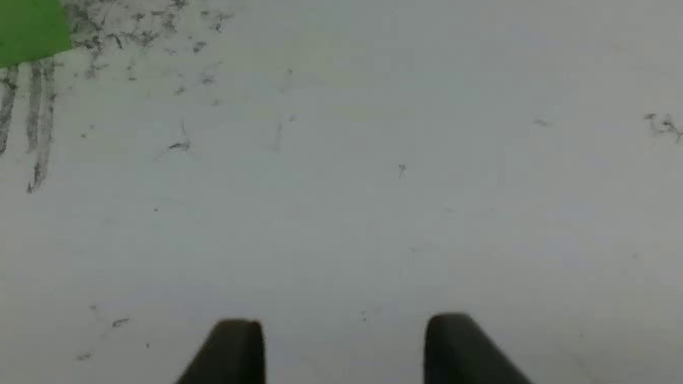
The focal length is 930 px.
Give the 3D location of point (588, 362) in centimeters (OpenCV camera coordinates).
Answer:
(6.5, 4.5, 25.2)

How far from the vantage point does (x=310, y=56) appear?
34.0cm

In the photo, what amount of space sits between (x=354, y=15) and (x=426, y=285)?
0.433ft

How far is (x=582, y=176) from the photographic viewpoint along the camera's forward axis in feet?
0.980

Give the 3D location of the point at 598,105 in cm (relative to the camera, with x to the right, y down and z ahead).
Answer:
(8.8, -3.0, 32.2)

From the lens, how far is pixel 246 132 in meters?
0.311

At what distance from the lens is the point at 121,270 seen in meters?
0.270

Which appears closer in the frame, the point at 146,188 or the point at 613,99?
the point at 146,188

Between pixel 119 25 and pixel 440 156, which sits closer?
pixel 440 156

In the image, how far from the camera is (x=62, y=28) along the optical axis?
333 mm

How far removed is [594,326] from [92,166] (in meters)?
0.162

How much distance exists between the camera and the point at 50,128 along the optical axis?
31.1cm

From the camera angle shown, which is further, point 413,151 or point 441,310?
point 413,151

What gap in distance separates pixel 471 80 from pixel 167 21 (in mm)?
119

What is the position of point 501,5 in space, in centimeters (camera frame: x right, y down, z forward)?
(6.2, -7.3, 36.2)

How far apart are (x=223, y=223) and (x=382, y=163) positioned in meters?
0.056

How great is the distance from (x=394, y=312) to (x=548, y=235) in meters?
0.055

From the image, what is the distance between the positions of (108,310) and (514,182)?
0.131m

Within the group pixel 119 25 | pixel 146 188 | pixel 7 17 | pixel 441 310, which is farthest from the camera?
pixel 119 25

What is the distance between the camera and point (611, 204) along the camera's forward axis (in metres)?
0.290

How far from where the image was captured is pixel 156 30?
350 millimetres

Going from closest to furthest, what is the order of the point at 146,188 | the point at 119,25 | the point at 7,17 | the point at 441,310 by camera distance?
the point at 441,310, the point at 146,188, the point at 7,17, the point at 119,25

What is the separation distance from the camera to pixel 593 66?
0.337 metres
